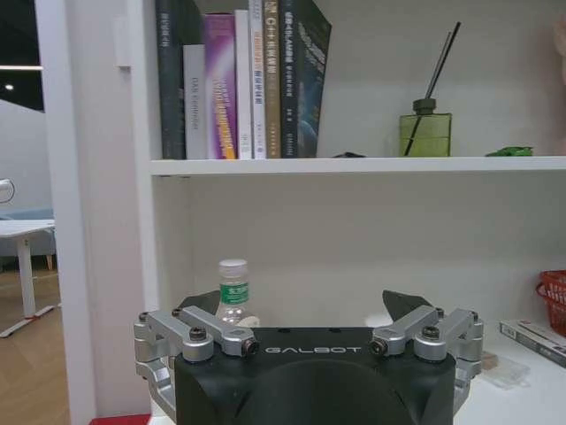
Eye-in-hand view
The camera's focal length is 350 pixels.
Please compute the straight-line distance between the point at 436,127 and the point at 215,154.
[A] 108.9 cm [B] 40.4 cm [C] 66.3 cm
[B] 40.4 cm
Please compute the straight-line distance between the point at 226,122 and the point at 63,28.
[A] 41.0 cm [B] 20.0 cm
[A] 41.0 cm
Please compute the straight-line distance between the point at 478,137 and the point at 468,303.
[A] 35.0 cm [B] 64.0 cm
[A] 35.0 cm
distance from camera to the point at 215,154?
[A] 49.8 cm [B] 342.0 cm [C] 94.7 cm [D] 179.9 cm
[A] 49.8 cm
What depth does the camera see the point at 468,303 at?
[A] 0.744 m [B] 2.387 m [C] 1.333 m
[A] 0.744 m
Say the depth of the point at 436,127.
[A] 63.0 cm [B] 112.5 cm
[A] 63.0 cm
